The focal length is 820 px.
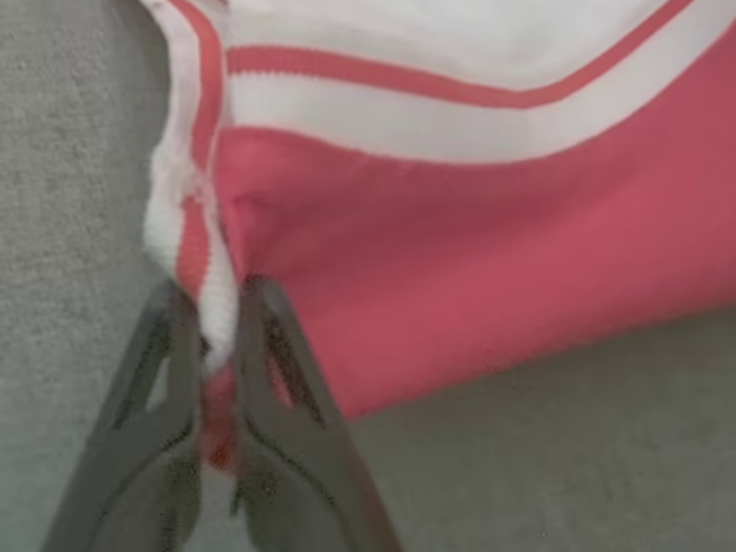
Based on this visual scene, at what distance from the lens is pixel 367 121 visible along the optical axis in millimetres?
123

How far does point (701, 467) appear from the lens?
0.177 metres

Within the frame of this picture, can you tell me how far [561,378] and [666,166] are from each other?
0.047 m

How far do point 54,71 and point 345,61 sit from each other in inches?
2.55

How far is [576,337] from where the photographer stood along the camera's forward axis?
0.155 metres

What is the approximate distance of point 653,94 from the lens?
0.179m

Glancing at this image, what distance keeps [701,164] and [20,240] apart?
0.441ft

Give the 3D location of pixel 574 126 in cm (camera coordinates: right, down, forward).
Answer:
(3.8, -2.8, 16.1)

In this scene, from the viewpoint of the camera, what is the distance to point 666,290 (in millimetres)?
163

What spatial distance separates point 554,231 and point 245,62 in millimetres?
68

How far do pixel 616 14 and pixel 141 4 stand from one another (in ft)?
0.335

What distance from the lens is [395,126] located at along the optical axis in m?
0.127

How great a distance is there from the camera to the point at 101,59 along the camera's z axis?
15.7cm

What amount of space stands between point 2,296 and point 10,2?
6.6cm

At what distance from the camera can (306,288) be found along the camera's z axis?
0.408 ft

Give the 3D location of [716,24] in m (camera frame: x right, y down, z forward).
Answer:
(0.077, -0.057, 0.197)

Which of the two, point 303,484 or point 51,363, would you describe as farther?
point 51,363

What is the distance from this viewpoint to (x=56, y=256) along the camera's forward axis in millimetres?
137

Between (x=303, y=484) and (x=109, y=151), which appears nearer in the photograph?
(x=303, y=484)

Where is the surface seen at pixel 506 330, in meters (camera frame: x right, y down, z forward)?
(0.023, 0.009, 0.146)
